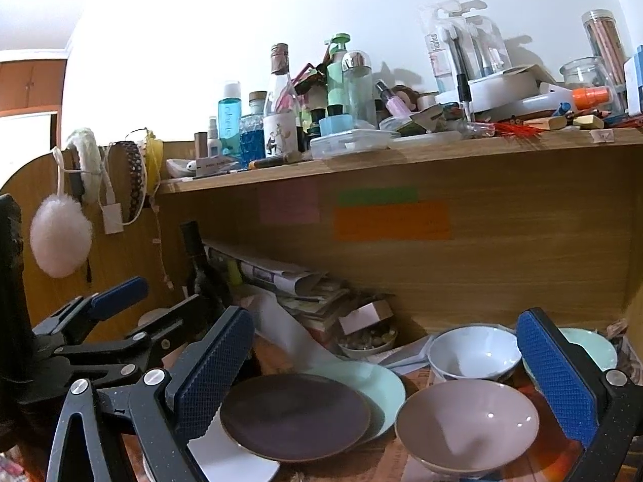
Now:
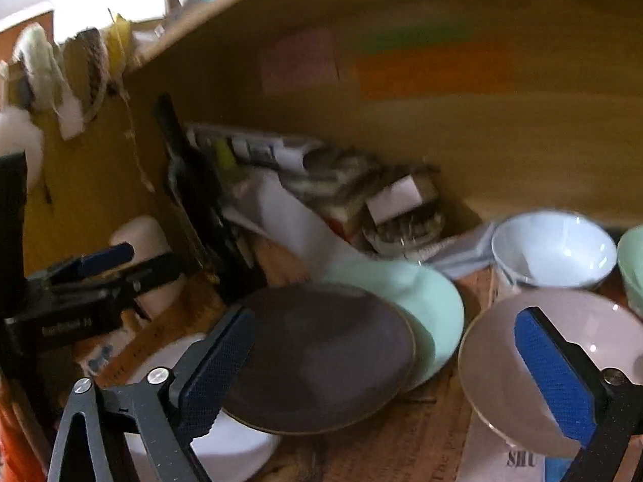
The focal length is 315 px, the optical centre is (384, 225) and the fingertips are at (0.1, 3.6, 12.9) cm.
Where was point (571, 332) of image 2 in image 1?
[478, 404]
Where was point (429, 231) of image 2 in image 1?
[385, 342]
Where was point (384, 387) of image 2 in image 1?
[347, 437]
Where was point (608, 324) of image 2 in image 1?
[505, 401]
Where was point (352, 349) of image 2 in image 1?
[326, 416]
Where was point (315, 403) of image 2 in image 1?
[300, 443]
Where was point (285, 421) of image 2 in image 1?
[278, 452]
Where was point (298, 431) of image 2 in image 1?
[287, 458]
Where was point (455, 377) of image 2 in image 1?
[397, 436]
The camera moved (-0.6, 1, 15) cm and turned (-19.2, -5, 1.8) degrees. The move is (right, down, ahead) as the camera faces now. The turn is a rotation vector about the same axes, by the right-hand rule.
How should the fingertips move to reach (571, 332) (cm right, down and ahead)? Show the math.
In image 1: (478, 404)
Lens distortion: too large to triangulate
Depth: about 22.5 cm
Right of the camera: about 16.2 cm
Down from the camera: about 9.2 cm
From the fingertips = (right, down, depth) - fingertips = (16.2, 9.2, 22.5) - (0.1, 3.6, 12.9) = (16.1, 5.6, 9.6) cm
Between the fingers? no
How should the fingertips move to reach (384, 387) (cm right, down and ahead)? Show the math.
In image 1: (347, 437)
Lens distortion: too large to triangulate
Depth: about 21.8 cm
Right of the camera: about 0.0 cm
Down from the camera: about 12.4 cm
From the fingertips = (right, down, depth) - fingertips = (0.0, 12.4, 21.8) - (0.1, 3.6, 12.9) = (-0.1, 8.8, 8.9) cm
Between the fingers? no
